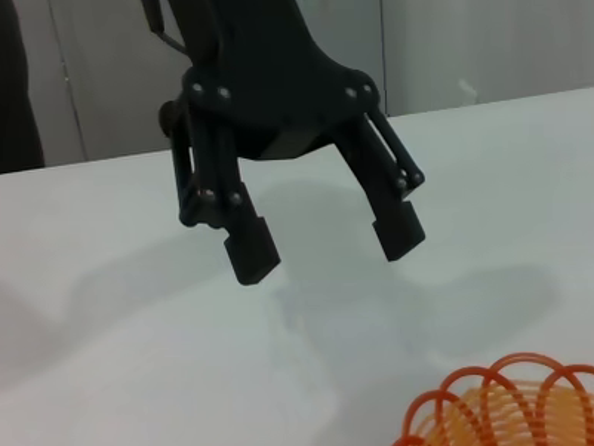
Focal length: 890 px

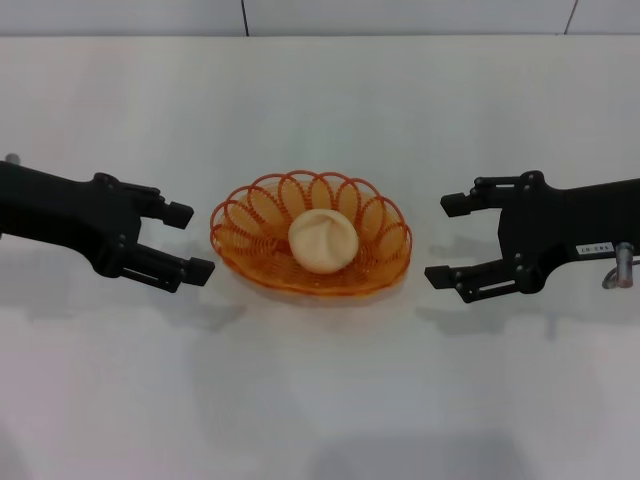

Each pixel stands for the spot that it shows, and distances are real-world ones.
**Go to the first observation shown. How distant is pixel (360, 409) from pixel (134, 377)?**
12.5 cm

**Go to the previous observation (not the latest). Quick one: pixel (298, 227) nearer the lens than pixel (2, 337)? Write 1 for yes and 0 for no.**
0

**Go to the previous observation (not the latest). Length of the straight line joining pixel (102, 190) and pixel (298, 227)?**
16.2 cm

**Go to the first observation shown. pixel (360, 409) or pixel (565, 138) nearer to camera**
pixel (360, 409)

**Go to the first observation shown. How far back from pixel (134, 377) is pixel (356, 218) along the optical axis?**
13.7 cm

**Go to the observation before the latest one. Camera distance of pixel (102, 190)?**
68.6 cm

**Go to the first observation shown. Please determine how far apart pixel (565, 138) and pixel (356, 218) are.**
21.2 cm

